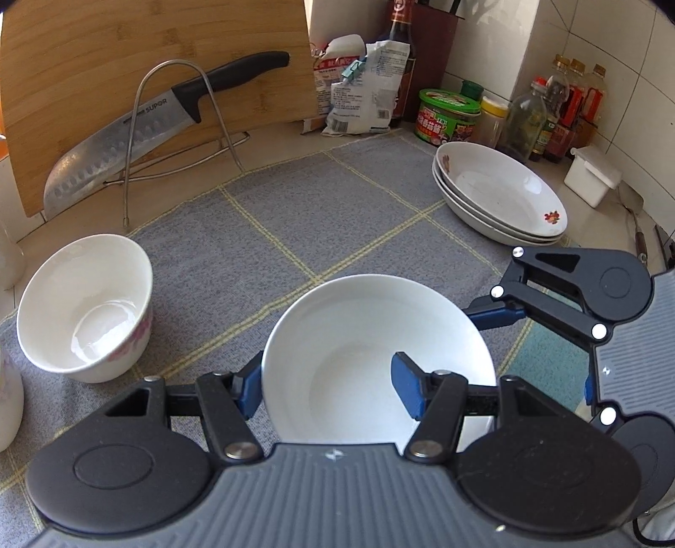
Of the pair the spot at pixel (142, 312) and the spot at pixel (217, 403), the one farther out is the spot at pixel (142, 312).
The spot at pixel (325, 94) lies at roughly 394 millimeters from the camera.
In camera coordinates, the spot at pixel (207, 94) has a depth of 251 millimeters.
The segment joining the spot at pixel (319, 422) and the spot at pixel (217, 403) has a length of 72 millimeters.
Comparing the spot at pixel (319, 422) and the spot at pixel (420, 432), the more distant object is the spot at pixel (319, 422).
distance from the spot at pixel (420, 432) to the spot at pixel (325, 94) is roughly 451 millimeters
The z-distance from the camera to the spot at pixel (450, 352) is 155 millimeters.
